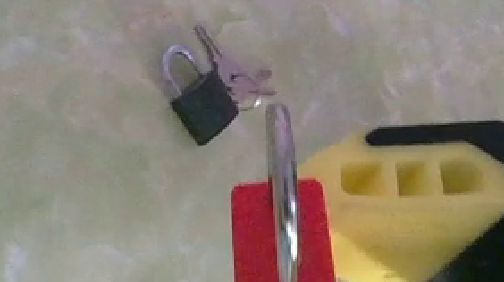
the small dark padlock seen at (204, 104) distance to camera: 366 millimeters
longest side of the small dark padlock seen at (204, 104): 50 millimeters
